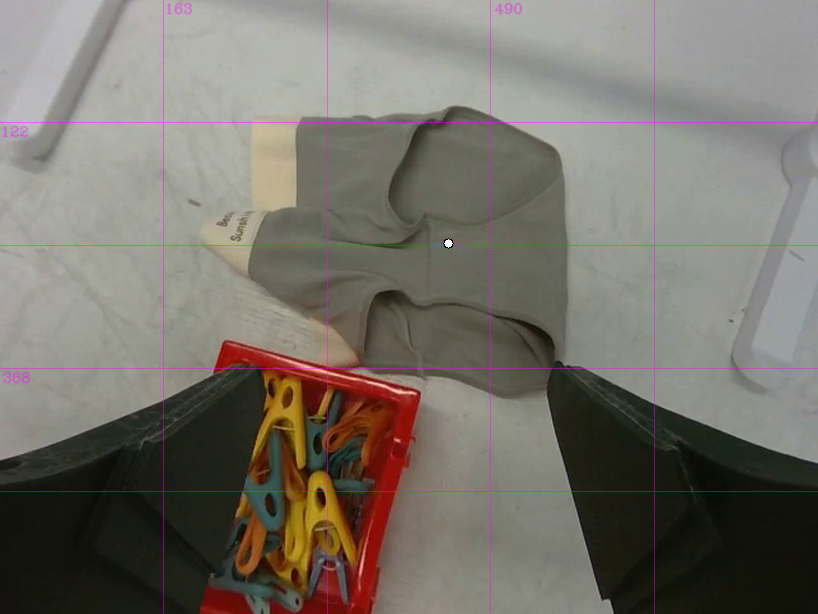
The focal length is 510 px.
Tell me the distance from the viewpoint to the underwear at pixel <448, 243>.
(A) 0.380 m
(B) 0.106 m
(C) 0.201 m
A

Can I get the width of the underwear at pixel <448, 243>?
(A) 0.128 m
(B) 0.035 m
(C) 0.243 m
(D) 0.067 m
C

